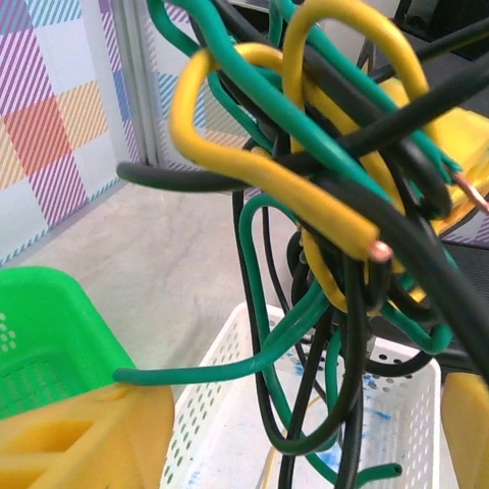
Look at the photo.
| left or right from the gripper to the green basket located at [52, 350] | Left. |
| remaining end effector advance to the green basket | 11 inches. |
